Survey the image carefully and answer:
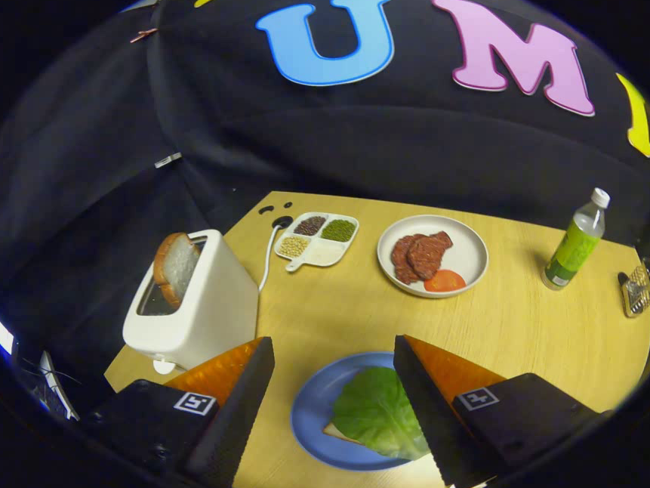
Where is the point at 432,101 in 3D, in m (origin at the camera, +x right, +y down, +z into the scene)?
(0.216, -0.339, 0.395)

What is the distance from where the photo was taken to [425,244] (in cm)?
41.1

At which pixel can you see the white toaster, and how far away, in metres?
[201,308], 0.236 metres

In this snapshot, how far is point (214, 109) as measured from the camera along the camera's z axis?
0.619 metres

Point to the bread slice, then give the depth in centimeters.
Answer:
(176, 267), 24.6 centimeters

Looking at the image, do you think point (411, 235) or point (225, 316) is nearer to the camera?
point (225, 316)

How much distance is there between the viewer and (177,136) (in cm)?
70.6

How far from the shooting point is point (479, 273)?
350 millimetres

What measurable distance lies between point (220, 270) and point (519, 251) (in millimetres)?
529

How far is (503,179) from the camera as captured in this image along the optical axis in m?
0.442

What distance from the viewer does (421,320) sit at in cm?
33.7

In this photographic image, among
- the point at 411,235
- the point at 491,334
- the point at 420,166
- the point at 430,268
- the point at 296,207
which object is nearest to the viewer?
the point at 491,334

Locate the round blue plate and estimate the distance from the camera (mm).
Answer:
(312, 410), 240 mm

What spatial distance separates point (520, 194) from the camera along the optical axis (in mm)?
443

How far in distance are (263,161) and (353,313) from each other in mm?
598

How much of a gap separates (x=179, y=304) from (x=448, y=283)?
0.383 meters

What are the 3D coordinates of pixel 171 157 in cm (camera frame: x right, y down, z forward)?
(-55.7, -35.7, 71.9)

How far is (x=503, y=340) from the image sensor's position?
0.876ft

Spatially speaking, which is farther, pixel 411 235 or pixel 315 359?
pixel 411 235

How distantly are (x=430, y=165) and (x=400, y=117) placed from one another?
5.70 inches

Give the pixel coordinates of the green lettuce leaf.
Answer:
[379, 412]
